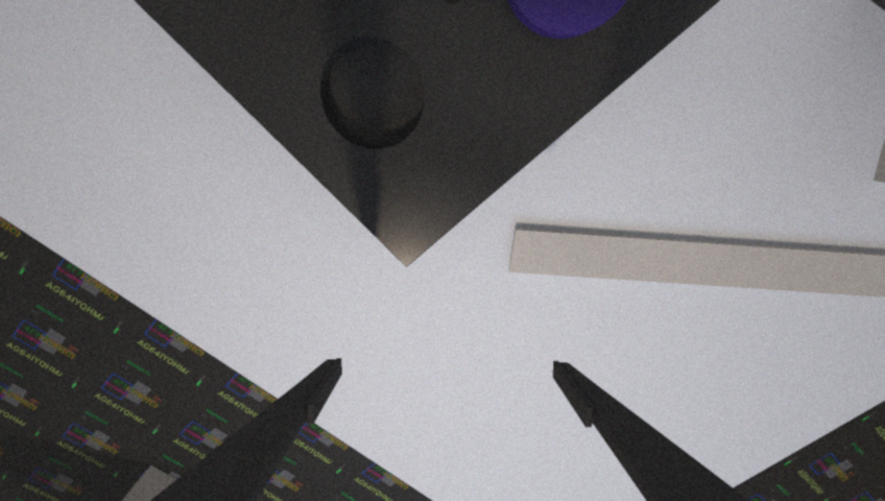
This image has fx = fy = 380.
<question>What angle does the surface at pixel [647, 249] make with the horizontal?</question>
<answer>0 degrees.</answer>
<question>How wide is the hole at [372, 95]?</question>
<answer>4 cm.</answer>
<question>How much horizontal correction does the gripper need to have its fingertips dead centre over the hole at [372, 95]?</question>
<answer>9 cm.</answer>
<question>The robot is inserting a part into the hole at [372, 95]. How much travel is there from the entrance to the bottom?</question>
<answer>1 cm.</answer>
